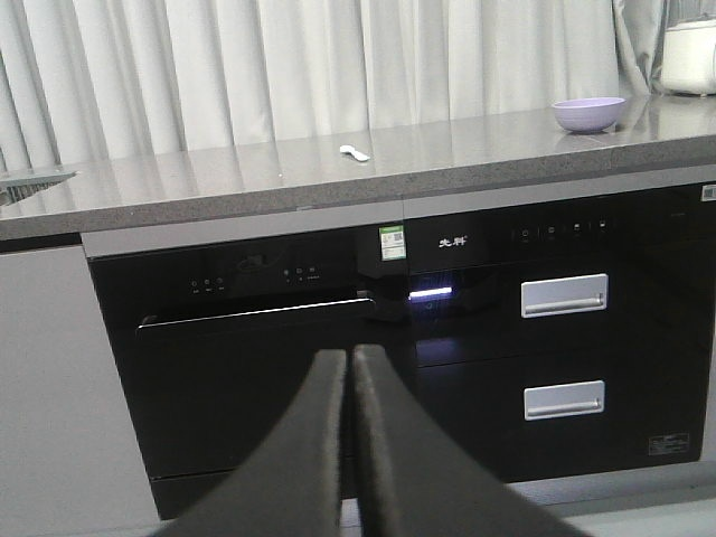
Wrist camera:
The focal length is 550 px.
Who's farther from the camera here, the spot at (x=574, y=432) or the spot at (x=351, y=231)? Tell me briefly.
Farther: the spot at (x=574, y=432)

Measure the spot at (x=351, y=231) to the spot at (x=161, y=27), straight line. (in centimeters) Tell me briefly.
Close to 91.2 cm.

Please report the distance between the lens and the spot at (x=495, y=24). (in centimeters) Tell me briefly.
Roughly 151.5 cm.

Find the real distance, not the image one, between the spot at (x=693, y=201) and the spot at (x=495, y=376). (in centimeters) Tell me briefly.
I get 48.6 cm.

